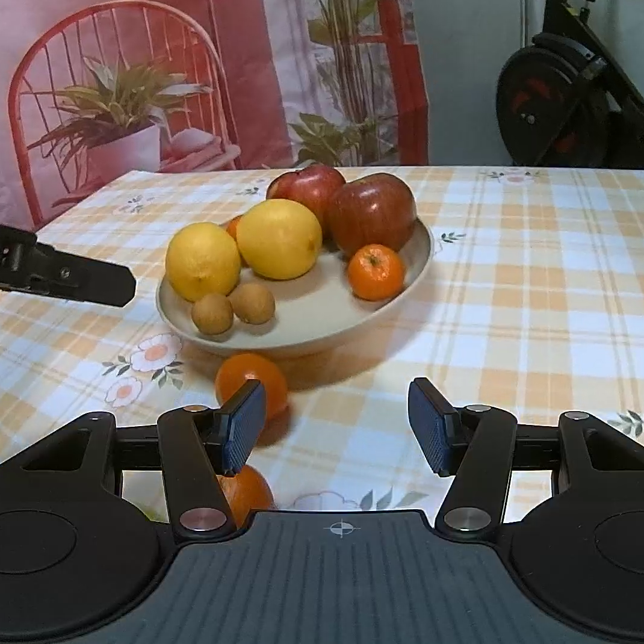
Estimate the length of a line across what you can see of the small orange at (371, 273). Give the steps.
Actual size ≈ 3.6 cm
Endpoints: (348, 279), (403, 265)
Apparent size = sqrt((403 - 348)^2 + (279 - 265)^2) = 57 px
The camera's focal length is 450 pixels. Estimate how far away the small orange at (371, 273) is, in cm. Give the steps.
Depth = focal length * actual size / apparent size = 450 * 3.6 / 57 = 28.4 cm
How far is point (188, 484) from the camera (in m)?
0.067
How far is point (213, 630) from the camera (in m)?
0.037
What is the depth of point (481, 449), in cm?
7.8
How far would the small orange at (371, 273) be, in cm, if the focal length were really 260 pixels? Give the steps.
Depth = focal length * actual size / apparent size = 260 * 3.6 / 57 = 16.4 cm
